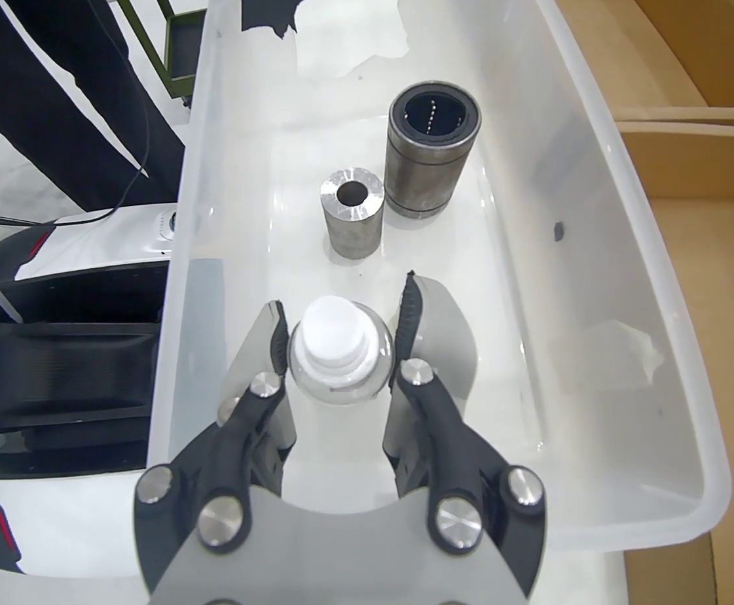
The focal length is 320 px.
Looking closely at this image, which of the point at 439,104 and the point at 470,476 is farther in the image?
the point at 439,104

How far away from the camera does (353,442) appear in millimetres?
192

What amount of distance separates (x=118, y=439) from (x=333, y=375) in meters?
0.631

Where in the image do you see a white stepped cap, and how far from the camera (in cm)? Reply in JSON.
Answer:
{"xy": [338, 347], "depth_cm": 9.3}

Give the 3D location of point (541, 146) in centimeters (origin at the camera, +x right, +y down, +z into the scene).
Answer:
(10.0, -9.0, 18.0)

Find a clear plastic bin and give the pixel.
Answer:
(625, 189)

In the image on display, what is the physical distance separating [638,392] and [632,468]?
34 mm

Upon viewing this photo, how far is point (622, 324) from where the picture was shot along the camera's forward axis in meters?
0.131

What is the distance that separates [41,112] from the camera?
490mm

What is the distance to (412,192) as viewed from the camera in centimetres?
20.6

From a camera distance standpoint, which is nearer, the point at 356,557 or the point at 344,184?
the point at 356,557

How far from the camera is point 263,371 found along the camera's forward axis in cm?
9.4

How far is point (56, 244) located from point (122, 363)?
0.235 m

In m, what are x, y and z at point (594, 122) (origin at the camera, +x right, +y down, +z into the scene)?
(0.102, -0.081, 0.138)

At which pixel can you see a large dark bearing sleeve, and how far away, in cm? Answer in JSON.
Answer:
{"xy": [431, 150], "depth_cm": 16.9}

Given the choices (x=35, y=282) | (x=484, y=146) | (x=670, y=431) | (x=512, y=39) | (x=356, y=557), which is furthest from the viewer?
(x=35, y=282)

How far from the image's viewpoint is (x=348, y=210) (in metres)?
0.179

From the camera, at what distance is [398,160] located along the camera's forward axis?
0.187 m

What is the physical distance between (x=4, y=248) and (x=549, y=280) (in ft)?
2.689

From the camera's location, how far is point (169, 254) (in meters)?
0.488
